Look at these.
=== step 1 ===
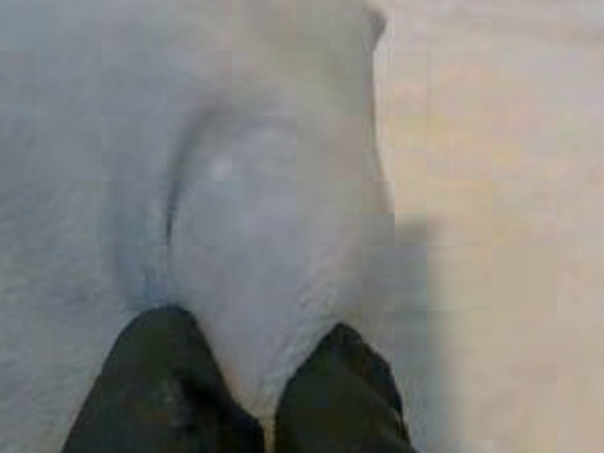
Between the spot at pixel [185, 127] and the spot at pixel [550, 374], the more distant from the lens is the spot at pixel [550, 374].
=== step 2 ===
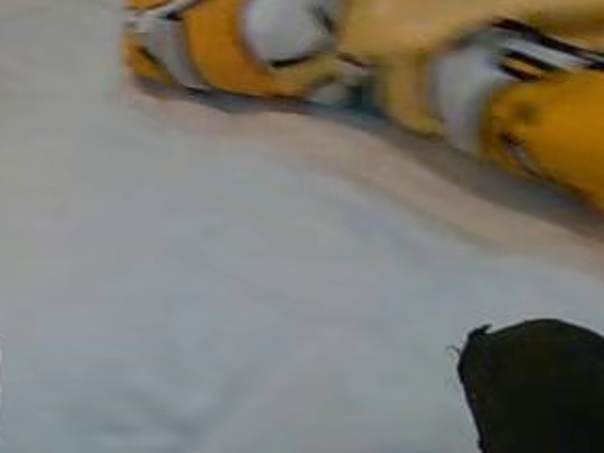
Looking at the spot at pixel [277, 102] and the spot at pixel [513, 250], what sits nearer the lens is the spot at pixel [513, 250].
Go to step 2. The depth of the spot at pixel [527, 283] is 0.386 m.
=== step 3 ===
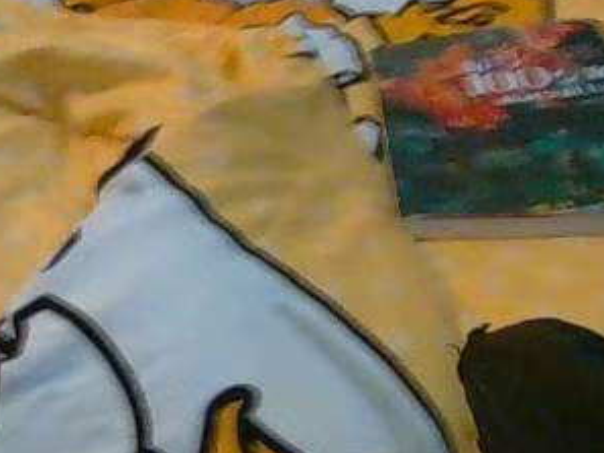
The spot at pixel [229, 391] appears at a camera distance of 0.285 m.
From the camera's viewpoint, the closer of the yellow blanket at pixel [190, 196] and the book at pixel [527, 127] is the yellow blanket.
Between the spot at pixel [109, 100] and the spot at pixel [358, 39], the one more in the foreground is the spot at pixel [109, 100].
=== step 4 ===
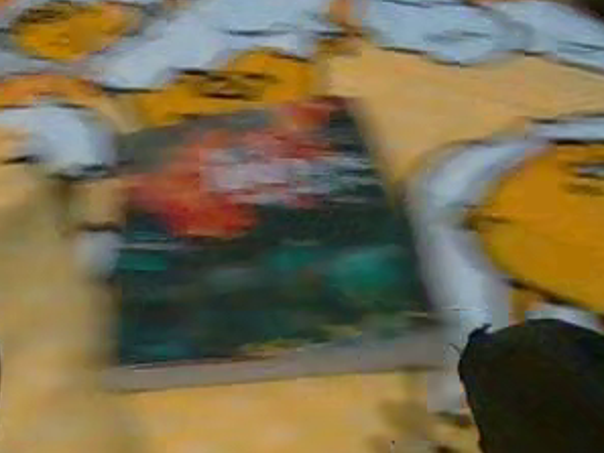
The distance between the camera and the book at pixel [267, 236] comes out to 0.382 m.
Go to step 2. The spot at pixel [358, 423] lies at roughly 0.341 m from the camera.
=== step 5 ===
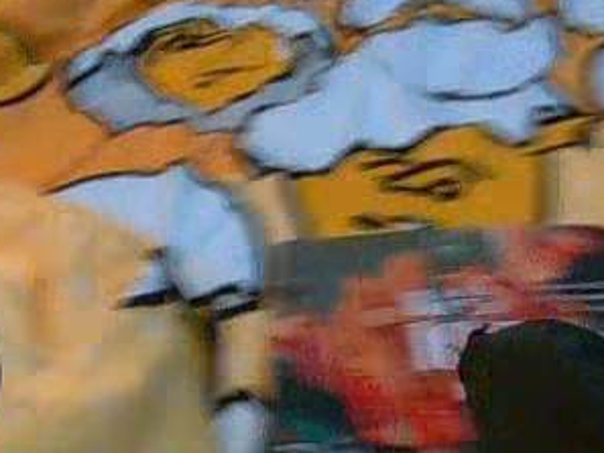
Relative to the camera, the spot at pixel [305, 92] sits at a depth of 0.490 m.
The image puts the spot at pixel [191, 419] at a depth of 0.260 m.
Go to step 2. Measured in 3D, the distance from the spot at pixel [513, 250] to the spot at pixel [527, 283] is 0.023 m.
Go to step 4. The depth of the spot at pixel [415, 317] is 0.337 m.
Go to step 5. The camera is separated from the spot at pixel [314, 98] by 0.484 m.
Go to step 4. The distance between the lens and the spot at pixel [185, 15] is 0.643 m.
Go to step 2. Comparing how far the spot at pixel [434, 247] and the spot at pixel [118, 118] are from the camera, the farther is the spot at pixel [118, 118].
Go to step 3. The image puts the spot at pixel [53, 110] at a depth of 0.407 m.
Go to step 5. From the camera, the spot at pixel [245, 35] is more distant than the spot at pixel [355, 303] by 0.243 m.
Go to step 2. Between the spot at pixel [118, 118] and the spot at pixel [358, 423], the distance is 0.318 m.
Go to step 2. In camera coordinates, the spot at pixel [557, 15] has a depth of 0.418 m.
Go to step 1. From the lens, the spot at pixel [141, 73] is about 0.121 m away.
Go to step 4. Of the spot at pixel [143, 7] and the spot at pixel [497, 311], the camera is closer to the spot at pixel [497, 311].
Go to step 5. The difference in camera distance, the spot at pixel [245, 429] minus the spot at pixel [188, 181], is -0.129 m.
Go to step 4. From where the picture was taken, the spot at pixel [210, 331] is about 0.334 m away.
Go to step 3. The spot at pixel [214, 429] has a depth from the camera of 0.278 m.
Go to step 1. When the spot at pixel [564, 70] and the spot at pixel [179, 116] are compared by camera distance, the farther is the spot at pixel [564, 70].
